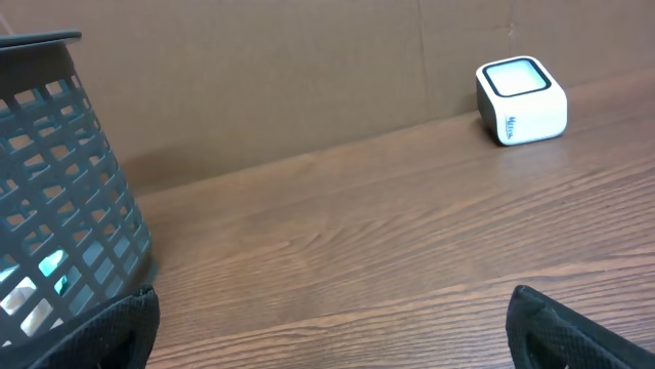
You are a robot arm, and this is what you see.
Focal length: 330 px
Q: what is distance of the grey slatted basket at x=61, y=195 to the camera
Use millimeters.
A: 283 millimeters from the camera.
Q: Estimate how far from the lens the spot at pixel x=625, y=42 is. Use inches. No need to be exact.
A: 22 inches or so.
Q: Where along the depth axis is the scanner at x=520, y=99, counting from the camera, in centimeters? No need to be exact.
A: Roughly 45 centimeters.
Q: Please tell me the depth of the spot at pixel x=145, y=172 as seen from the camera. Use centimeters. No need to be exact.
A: Somewhere near 67 centimeters.
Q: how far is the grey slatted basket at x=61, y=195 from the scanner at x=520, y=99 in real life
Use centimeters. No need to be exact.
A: About 53 centimeters, straight-line.
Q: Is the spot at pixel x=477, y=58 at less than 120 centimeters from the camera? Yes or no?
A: yes
